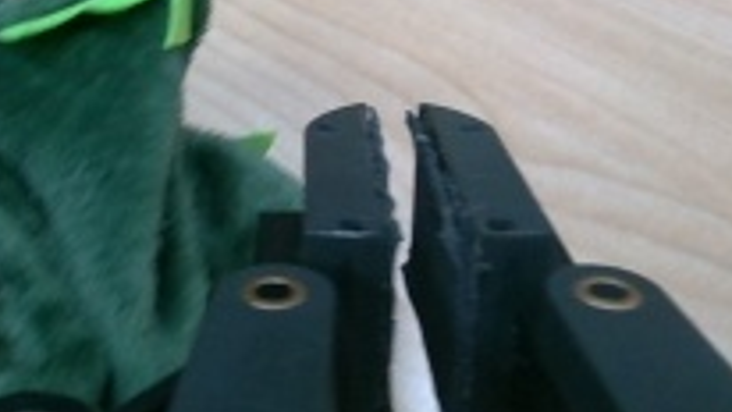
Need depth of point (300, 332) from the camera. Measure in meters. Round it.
The depth of point (300, 332) is 0.07 meters.
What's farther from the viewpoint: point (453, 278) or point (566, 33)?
Seen from the camera, of point (453, 278) and point (566, 33) the further one is point (566, 33).
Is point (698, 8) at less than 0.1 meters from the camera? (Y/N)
N
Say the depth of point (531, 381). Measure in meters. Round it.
The distance between the lens and point (531, 381) is 0.08 meters.
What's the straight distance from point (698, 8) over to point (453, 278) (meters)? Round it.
The distance separating point (698, 8) and point (453, 278) is roughly 0.19 meters.
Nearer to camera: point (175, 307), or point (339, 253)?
Of point (175, 307) and point (339, 253), nearest the camera position is point (339, 253).
